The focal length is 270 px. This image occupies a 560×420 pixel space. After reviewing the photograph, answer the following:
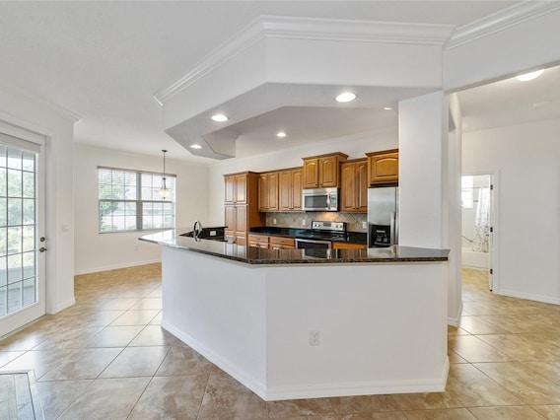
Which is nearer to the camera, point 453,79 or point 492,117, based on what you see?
point 453,79

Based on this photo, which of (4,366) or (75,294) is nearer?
(4,366)

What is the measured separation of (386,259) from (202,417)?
1.62 m

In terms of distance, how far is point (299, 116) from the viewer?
3.70 metres

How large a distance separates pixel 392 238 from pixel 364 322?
210cm

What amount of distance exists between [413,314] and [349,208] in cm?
277

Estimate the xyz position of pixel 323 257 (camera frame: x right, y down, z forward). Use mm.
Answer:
(306, 335, 1865)

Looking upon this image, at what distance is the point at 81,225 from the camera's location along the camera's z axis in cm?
540

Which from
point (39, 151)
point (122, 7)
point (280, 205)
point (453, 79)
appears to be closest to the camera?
point (122, 7)

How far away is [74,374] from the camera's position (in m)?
2.16

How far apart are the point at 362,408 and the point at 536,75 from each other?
3266 mm

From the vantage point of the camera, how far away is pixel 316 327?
1957 millimetres

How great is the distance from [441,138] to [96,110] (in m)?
4.07

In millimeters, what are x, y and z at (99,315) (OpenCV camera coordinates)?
(-2299, 1345, 3329)

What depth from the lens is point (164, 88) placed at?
2.75 meters

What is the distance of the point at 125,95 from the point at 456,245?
14.0 ft

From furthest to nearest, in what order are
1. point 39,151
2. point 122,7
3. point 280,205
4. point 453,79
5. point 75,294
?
1. point 280,205
2. point 75,294
3. point 39,151
4. point 453,79
5. point 122,7

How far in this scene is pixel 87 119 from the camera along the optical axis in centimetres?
388

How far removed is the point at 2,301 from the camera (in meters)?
2.80

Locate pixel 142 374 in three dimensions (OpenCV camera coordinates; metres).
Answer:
(-1.14, 1.36, 2.18)

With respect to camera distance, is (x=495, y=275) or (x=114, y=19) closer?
(x=114, y=19)

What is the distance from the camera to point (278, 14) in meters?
1.74

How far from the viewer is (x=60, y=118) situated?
3534mm
